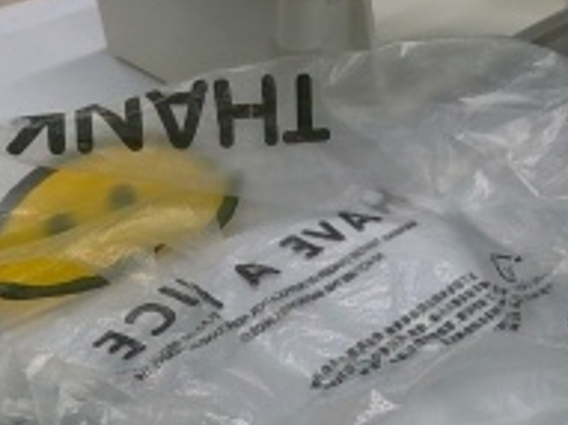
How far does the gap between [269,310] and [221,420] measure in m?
0.05

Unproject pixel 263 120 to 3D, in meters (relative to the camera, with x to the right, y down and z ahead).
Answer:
(-0.009, -0.036, 0.251)

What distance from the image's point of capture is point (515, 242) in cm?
24.9

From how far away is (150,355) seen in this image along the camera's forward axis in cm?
19.5

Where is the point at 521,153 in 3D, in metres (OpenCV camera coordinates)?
(0.097, -0.025, 0.280)

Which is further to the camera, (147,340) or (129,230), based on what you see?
(129,230)

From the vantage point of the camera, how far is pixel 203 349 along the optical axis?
0.20 meters

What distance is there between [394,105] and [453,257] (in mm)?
65

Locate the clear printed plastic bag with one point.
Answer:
(298, 355)

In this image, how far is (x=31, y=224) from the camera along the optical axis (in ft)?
0.74

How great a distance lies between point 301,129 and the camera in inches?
10.07

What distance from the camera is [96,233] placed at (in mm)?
229

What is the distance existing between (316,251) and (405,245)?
0.03 m

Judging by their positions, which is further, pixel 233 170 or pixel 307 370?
pixel 233 170

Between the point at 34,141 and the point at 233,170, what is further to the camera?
the point at 233,170

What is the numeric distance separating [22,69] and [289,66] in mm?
197

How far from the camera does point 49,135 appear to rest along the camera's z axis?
223mm

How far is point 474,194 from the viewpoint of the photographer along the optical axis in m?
0.27
